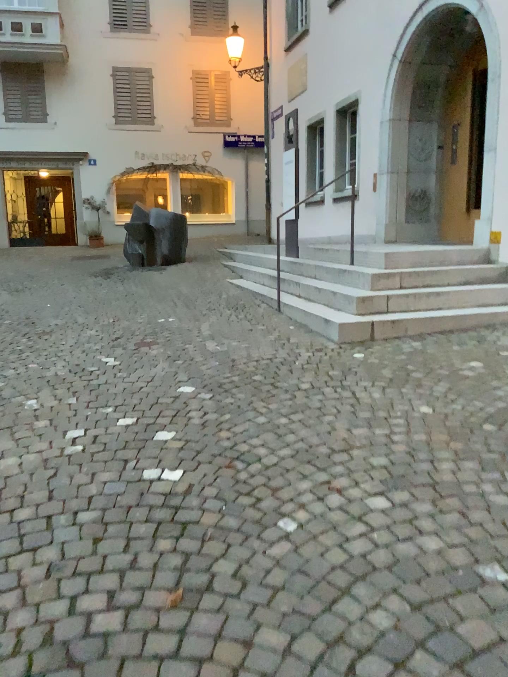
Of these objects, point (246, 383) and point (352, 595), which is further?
point (246, 383)

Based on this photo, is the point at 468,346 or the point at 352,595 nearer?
the point at 352,595

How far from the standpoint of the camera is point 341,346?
4.64m

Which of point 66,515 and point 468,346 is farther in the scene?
point 468,346

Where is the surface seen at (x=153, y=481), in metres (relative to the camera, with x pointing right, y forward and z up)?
(-0.46, 2.57, -0.69)

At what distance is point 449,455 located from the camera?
9.01 ft

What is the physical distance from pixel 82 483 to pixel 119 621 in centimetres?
90

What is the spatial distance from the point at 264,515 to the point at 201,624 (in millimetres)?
624

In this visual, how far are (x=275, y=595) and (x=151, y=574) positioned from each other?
17.5 inches

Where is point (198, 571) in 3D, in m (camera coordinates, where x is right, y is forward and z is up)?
(-0.19, 1.97, -0.85)

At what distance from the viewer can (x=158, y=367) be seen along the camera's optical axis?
4.23 meters

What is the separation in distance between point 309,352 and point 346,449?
1.74m

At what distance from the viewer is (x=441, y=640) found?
1.64 metres

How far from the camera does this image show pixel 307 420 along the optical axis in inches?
127

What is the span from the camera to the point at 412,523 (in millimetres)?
2205

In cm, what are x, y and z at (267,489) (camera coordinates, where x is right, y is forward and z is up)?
(6, 250, -71)

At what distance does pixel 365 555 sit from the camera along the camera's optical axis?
2033mm

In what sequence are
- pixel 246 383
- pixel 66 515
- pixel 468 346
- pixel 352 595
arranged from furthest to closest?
pixel 468 346
pixel 246 383
pixel 66 515
pixel 352 595

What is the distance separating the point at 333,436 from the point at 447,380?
1.20 meters

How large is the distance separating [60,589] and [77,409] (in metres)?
1.66

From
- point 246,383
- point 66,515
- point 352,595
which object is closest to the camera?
point 352,595

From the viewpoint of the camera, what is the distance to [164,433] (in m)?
3.09

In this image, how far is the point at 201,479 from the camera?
260 centimetres
